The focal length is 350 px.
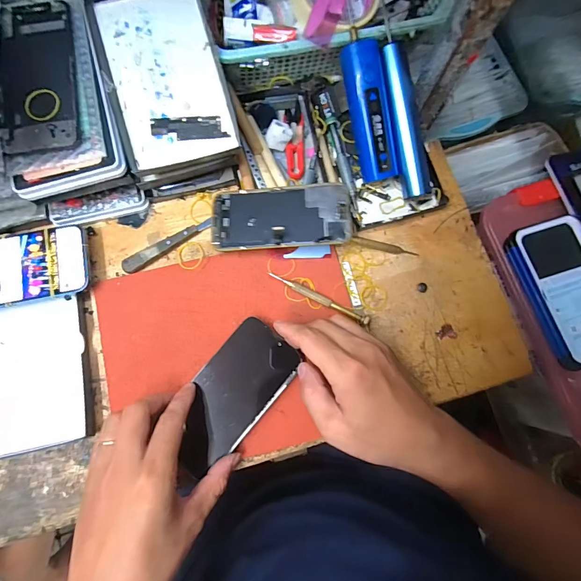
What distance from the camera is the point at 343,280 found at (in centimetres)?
37.3

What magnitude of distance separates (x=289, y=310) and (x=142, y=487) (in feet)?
0.641

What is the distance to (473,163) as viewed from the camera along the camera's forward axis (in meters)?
0.504

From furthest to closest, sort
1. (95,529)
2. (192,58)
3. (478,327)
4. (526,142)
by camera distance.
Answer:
(526,142) → (478,327) → (192,58) → (95,529)

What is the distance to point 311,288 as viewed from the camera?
0.368 m

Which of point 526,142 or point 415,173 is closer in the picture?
point 415,173

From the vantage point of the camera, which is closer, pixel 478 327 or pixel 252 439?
pixel 252 439

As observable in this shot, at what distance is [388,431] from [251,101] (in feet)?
1.238

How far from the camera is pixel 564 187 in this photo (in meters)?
0.417

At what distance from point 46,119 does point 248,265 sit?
22.1cm

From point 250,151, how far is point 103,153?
14.4 centimetres

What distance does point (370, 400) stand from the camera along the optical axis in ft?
0.847

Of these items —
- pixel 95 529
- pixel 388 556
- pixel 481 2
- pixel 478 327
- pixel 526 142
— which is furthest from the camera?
pixel 526 142

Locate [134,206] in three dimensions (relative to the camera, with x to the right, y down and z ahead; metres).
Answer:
(-0.167, -0.089, 0.373)

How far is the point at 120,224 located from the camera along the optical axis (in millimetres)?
381

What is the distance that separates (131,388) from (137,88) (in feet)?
0.946

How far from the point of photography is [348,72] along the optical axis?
0.351m

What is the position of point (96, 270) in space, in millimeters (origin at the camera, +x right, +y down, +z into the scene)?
(-205, -21, 370)

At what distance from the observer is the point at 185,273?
367 mm

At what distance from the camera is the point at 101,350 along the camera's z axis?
1.160 feet

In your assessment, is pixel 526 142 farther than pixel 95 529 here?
Yes

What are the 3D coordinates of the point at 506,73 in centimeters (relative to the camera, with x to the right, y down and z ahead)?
(33.5, -33.7, 54.3)

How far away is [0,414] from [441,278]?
466mm
